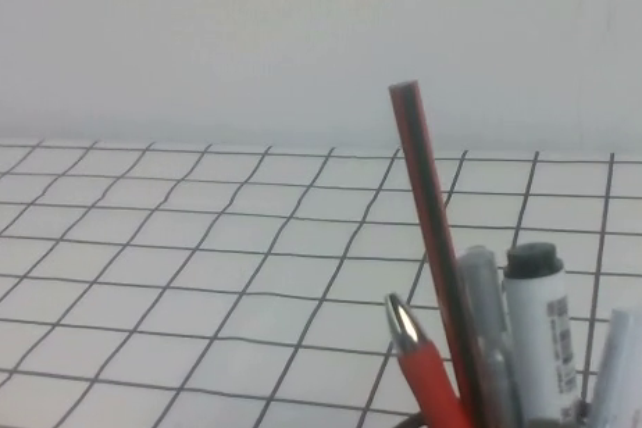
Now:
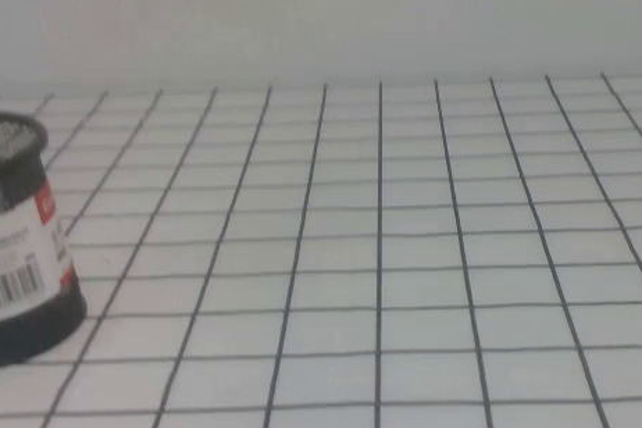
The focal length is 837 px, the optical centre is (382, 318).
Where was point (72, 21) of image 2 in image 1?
[506, 80]
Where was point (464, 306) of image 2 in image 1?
out of view
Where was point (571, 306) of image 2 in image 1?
out of view
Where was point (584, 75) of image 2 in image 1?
out of view
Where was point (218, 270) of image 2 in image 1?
out of view
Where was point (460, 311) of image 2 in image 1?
out of view
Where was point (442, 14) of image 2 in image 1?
out of view
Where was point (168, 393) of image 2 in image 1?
out of view
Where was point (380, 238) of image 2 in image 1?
out of view
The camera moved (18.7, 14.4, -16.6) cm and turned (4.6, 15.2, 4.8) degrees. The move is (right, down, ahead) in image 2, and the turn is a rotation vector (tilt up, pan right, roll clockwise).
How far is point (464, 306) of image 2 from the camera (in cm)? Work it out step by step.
Same point in image 1: out of view, so can't triangulate
Estimated depth ~ 43.7 cm
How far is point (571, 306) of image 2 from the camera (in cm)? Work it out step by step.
Same point in image 1: out of view, so can't triangulate
Estimated depth ~ 43.3 cm
